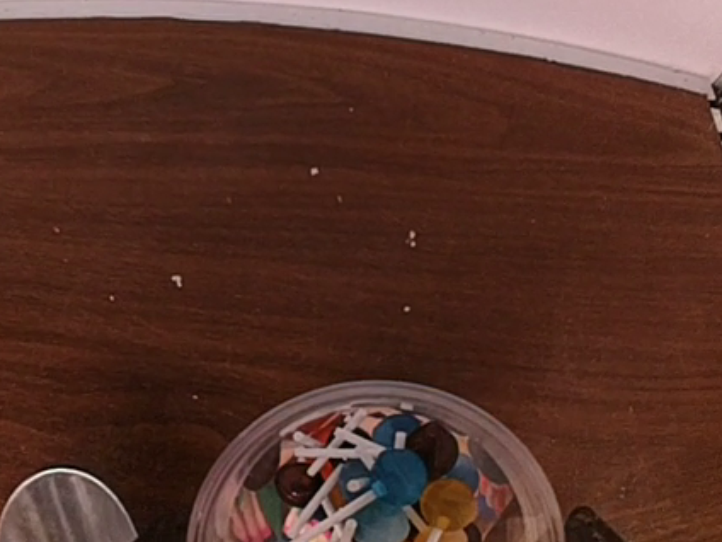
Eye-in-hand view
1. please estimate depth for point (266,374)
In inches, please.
9.8 in or so.
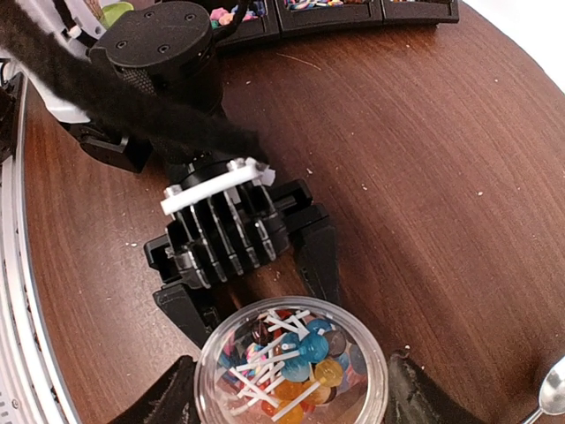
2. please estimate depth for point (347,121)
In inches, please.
10.5 in or so.
